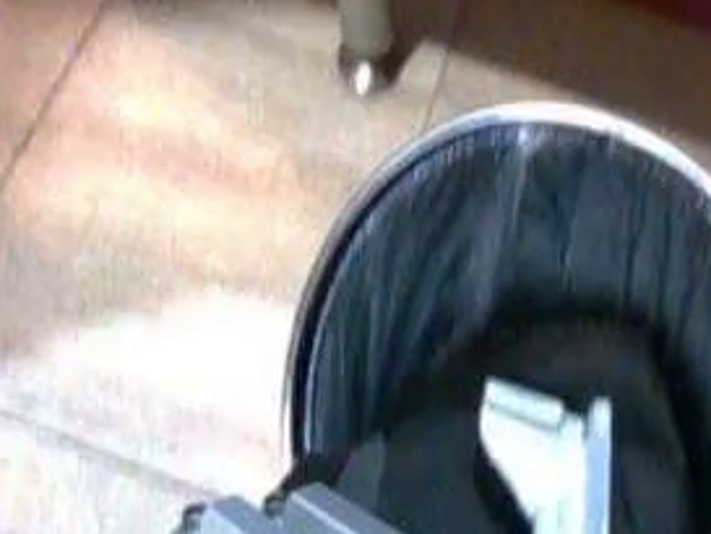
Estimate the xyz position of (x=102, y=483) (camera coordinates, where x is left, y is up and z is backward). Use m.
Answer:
(0.171, -0.113, -0.660)

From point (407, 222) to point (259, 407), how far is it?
0.277 meters

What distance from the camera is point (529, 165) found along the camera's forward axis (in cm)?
43.4

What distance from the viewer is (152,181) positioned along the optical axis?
75.7cm

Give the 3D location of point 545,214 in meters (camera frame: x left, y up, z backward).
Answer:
(-0.104, 0.021, -0.455)

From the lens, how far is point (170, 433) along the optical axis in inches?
26.36

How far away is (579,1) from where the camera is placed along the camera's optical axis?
79.9 centimetres

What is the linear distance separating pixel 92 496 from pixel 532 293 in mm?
345

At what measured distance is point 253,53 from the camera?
80.4cm

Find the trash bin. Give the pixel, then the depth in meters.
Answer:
(407, 269), 0.449 meters

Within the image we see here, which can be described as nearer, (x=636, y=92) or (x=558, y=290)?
(x=558, y=290)

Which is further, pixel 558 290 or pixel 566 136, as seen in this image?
pixel 558 290

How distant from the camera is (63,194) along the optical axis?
2.488ft

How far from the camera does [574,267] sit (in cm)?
47.4

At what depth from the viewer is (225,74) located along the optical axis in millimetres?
797

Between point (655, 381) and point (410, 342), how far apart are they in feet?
0.459

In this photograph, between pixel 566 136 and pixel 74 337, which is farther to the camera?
pixel 74 337

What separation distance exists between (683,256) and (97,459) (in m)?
0.439
